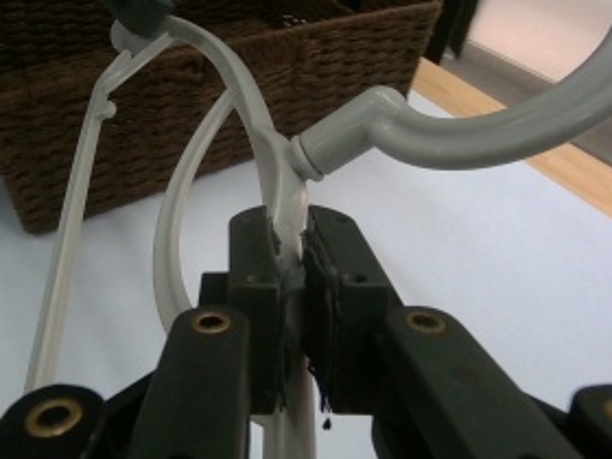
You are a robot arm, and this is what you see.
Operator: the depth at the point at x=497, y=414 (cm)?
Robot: About 5.7 centimetres.
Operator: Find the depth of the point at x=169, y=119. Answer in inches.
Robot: 13.3 inches.
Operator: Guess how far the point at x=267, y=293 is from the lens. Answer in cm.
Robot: Close to 7.8 centimetres.
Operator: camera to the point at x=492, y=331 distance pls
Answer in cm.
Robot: 33.4 centimetres from the camera.
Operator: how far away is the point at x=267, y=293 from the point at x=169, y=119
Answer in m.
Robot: My estimate is 0.291 metres.
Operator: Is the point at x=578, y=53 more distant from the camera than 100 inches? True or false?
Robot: False
